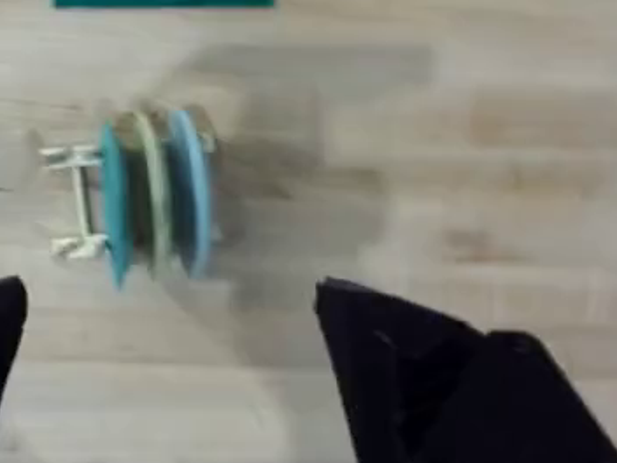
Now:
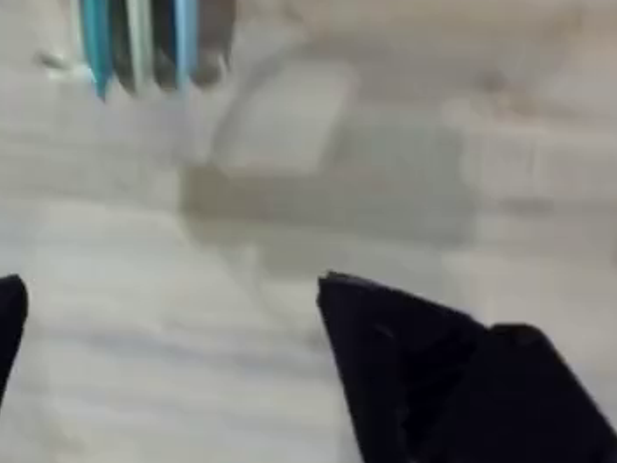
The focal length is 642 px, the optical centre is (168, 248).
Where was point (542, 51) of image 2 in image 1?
[491, 208]
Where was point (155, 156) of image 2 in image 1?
[160, 319]
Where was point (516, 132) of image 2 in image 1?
[476, 276]
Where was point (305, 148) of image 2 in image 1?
[297, 302]
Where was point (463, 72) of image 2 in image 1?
[428, 229]
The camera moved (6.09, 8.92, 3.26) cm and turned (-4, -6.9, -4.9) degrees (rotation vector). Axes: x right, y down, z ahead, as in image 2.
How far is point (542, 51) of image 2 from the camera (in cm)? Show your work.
In image 1: (491, 208)
Lens distortion: small
Without the rotation = (491, 208) rotated by (4, 6.9, 4.9) degrees = (601, 192)
Parallax in y = 192 - 51 = 141 px
Pixels from centre = 192 - 248 = -56 px
Depth = (focal length * move down - pixels from centre * move ahead) / parallax = (642 * 8.92 - (-56) * 3.26) / 141 = (5726.64 - (-182.56)) / 141 = 5909.2 / 141 = 41.9 cm
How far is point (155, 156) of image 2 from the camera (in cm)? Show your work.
In image 1: (160, 319)
Lens distortion: small
Without the rotation = (160, 319) rotated by (4, 6.9, 4.9) degrees = (233, 277)
Parallax in y = 277 - 156 = 121 px
Pixels from centre = 277 - 248 = 29 px
Depth = (focal length * move down - pixels from centre * move ahead) / parallax = (642 * 8.92 - 29 * 3.26) / 121 = (5726.64 - 94.54) / 121 = 5632.1 / 121 = 46.5 cm
